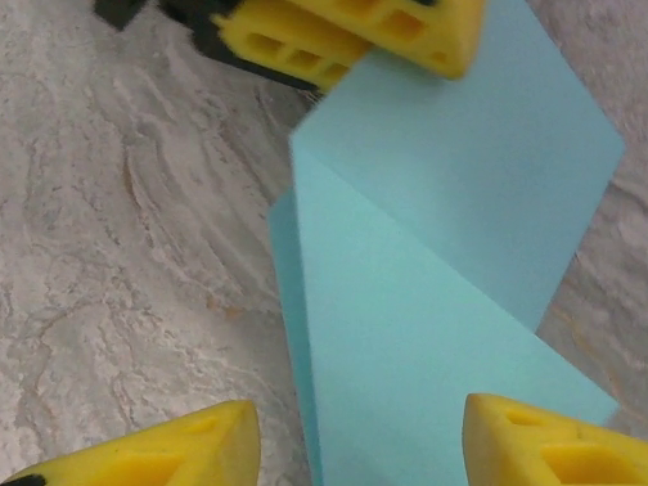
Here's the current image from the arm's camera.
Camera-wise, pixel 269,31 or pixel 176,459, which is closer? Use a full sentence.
In the depth comparison of pixel 269,31 and pixel 176,459, the closer one is pixel 176,459.

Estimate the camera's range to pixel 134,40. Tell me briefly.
The camera depth at pixel 134,40 is 212 millimeters.

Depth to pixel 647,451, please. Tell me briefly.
The camera depth at pixel 647,451 is 66 millimeters.

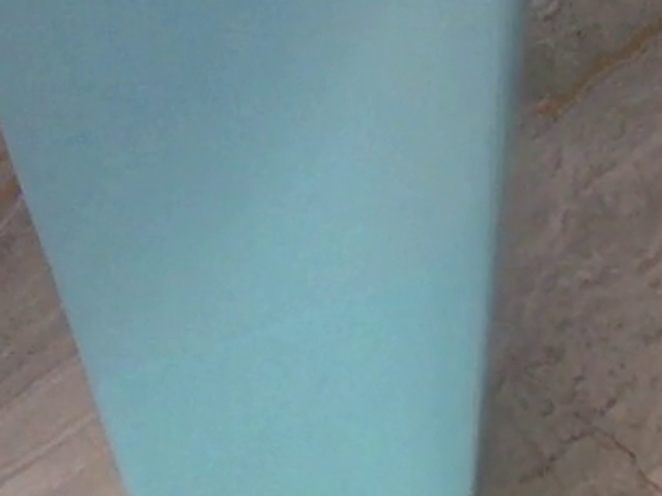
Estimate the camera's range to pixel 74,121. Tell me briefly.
The camera depth at pixel 74,121 is 114 millimeters.

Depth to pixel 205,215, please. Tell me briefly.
The camera depth at pixel 205,215 is 110 millimeters.

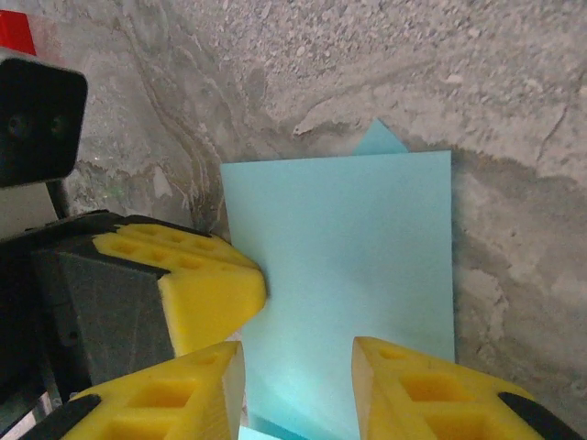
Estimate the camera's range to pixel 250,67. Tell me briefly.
The camera depth at pixel 250,67 is 125 millimeters.

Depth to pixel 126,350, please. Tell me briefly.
The camera depth at pixel 126,350 is 120 millimeters.

